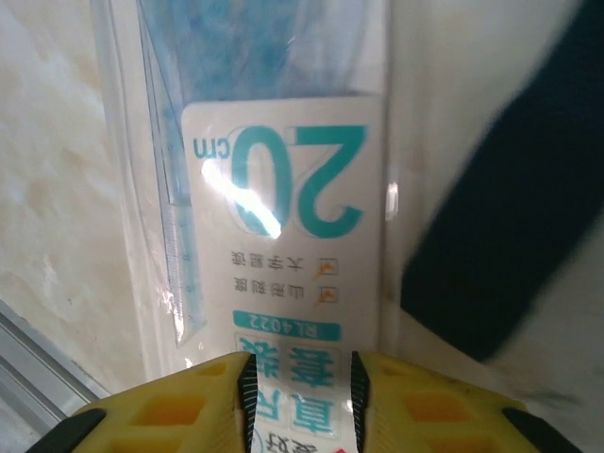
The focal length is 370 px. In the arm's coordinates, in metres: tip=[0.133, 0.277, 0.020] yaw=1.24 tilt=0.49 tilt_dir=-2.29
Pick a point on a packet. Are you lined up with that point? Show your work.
Packet: at (283, 274)
Where the gripper would land: (314, 357)
Gap right in the image: about -0.008 m
Gap up in the image: about 0.023 m
Image right, in the arm's axes = (cos(yaw), sin(yaw)) = (cos(1.24), sin(1.24)) = (0.325, 0.946)
Image up, in the arm's axes = (-sin(yaw), cos(yaw)) = (-0.946, 0.325)
Move = gap right * image right + gap up * image up = -0.008 * (0.325, 0.946) + 0.023 * (-0.946, 0.325) = (-0.024, 0.000) m
Target = tip + move = (0.133, 0.277) + (-0.024, 0.000) = (0.109, 0.277) m
Distance to move = sqrt((-0.024)^2 + 0.000^2) = 0.024 m
Lined up (within 0.02 m)? 0.024 >= 0.02, so no
